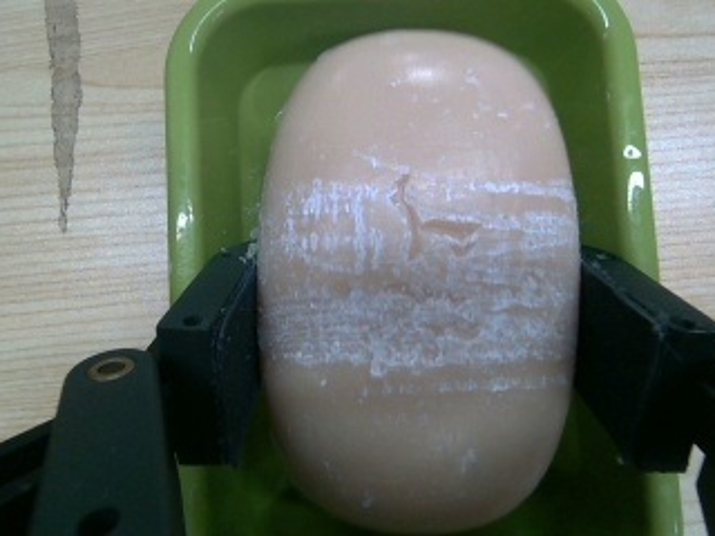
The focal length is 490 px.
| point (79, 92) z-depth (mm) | 135 |
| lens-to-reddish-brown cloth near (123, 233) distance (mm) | not in this picture |
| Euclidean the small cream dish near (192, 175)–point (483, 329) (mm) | no small cream dish in this image |
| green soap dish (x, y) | (213, 123) |
